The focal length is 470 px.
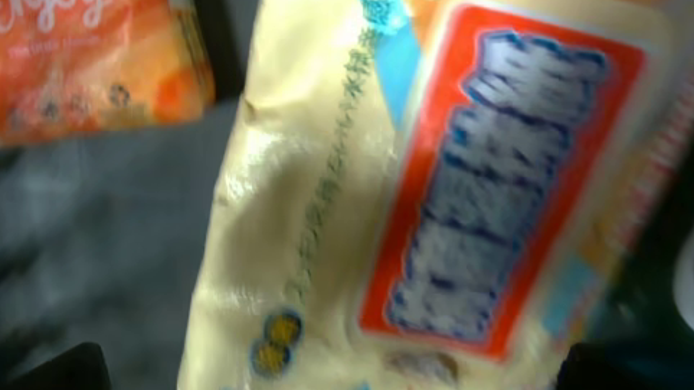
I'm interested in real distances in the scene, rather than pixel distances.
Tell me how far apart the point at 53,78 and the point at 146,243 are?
0.060m

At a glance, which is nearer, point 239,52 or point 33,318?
point 239,52

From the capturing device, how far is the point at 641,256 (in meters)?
0.158

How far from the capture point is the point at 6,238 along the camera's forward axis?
5.62 inches

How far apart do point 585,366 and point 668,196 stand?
93 millimetres

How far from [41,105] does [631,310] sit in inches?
7.56

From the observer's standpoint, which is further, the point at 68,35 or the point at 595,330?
the point at 595,330

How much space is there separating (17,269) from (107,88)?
80 mm

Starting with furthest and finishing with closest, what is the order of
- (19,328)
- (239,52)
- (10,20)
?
(19,328) → (239,52) → (10,20)

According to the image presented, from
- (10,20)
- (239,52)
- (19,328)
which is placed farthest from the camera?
(19,328)

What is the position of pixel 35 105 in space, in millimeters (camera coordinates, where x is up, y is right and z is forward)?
(21, -74, 109)

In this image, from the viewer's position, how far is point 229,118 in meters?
0.138

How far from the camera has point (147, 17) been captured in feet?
0.346

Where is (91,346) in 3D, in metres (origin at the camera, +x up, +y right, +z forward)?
(-0.030, -0.051, 0.091)

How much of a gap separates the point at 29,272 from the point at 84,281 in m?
0.017

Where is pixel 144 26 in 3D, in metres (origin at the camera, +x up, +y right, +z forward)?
(0.038, -0.046, 0.106)

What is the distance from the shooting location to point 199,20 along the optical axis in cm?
12.9

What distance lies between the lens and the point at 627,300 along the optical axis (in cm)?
16.4

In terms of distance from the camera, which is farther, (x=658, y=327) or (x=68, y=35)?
(x=658, y=327)

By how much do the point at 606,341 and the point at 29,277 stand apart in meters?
0.201

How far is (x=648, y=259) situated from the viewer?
15.8 cm

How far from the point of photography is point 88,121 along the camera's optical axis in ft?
0.364

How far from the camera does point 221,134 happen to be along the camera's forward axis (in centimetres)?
14.0
